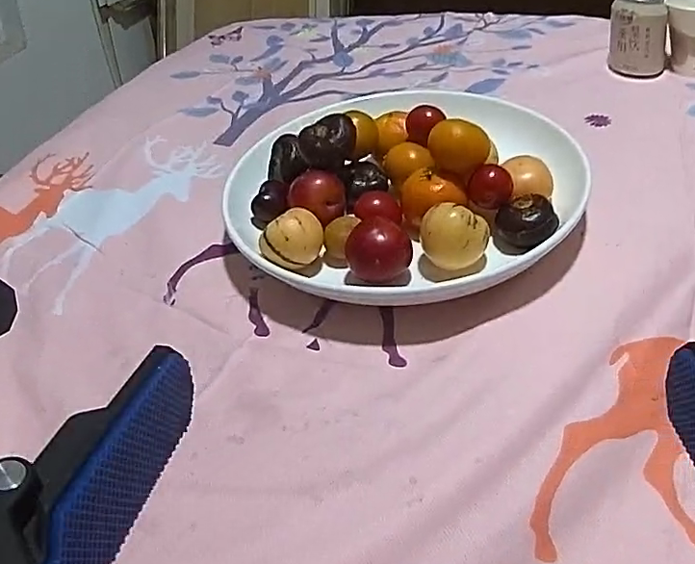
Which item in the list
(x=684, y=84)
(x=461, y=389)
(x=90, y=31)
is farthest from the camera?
(x=90, y=31)

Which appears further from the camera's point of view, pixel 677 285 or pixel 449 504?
pixel 677 285

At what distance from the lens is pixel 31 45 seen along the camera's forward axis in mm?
1360

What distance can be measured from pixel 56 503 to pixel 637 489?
0.235m

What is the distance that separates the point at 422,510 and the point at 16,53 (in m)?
1.584

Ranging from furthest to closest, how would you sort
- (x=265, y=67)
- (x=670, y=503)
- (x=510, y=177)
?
(x=265, y=67) → (x=510, y=177) → (x=670, y=503)

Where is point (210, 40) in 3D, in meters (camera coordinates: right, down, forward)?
(-0.217, -0.354, 0.830)

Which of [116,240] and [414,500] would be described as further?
[116,240]

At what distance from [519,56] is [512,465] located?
1.749ft

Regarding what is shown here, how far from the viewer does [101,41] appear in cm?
157.0

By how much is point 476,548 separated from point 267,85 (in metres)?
0.568

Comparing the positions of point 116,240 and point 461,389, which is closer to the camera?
point 461,389

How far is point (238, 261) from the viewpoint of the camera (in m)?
0.408

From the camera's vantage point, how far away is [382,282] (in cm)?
35.1

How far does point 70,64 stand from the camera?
149.7cm

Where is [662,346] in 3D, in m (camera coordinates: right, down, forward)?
(0.159, 0.038, 0.274)

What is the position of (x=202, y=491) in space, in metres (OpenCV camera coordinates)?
(-0.071, 0.101, 0.267)

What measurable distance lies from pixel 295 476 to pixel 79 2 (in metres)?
1.655

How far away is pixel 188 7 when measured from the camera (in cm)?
161.1

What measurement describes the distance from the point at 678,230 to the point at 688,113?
0.202 m

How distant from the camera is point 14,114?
4.506ft

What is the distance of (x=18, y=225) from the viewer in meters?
0.477

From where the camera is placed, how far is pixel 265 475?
272 millimetres
